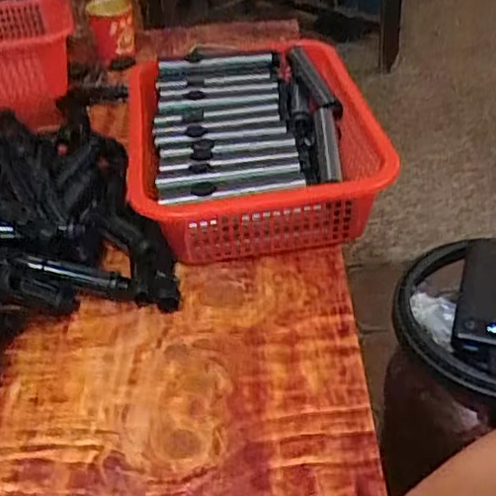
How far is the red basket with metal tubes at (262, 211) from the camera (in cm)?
72.4
